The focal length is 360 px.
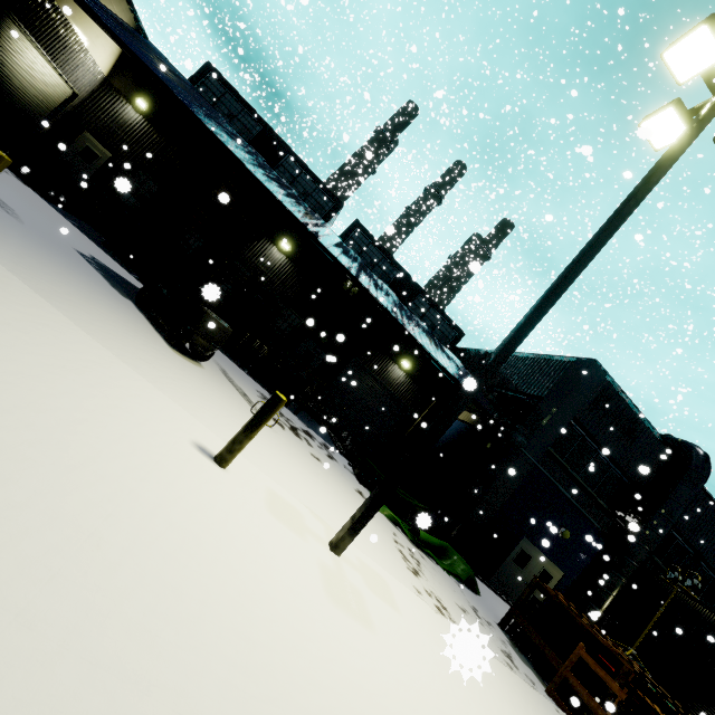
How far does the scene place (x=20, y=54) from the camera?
13625mm

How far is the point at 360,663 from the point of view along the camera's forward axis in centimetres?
330

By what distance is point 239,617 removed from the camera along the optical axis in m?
2.65

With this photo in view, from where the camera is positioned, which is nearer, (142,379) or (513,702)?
(142,379)

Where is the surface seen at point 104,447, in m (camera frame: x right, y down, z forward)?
(-2.18, 0.78, 3.09)

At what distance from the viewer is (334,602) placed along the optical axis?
3.86 metres

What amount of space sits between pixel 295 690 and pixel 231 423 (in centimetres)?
499

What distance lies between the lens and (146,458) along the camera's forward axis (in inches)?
136

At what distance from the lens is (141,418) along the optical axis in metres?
4.03

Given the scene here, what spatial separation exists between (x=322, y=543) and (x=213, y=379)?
17.6 feet

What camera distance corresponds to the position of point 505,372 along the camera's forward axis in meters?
20.0

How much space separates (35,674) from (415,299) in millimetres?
24184

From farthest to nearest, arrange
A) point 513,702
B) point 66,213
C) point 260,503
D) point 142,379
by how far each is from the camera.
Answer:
point 66,213
point 513,702
point 142,379
point 260,503

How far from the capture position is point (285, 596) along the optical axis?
3.29 m

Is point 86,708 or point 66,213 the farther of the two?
point 66,213

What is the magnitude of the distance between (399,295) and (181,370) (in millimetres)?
18423

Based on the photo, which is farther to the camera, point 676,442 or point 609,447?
point 676,442

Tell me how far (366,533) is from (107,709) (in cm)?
669

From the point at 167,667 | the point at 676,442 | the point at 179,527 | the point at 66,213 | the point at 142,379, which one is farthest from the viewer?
the point at 676,442

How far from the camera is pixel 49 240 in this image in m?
8.03

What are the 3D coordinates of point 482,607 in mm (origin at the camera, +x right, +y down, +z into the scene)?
(3675, 7366, 10547)

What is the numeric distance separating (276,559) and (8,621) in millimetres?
2446

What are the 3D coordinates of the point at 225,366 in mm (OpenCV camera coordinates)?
(-4192, 301, 11320)
